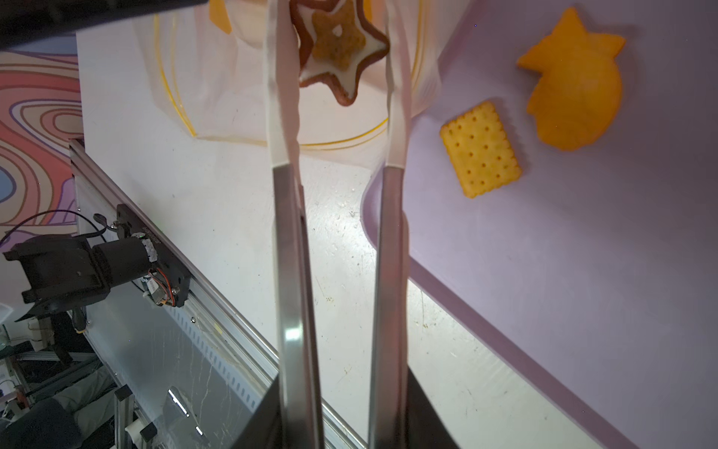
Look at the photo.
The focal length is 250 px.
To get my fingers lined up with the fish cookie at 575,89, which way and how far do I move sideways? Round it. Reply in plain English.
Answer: 12 cm to the right or so.
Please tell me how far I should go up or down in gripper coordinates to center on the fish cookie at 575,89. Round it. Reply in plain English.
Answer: The up/down offset of the fish cookie at 575,89 from the tool axis, in the gripper frame, is 9 cm up.
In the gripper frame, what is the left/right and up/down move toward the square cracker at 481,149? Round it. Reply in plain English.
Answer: You'd move 8 cm to the right and 6 cm up.
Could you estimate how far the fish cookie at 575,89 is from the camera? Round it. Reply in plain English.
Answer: Approximately 13 cm.
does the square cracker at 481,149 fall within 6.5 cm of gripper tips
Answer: No.
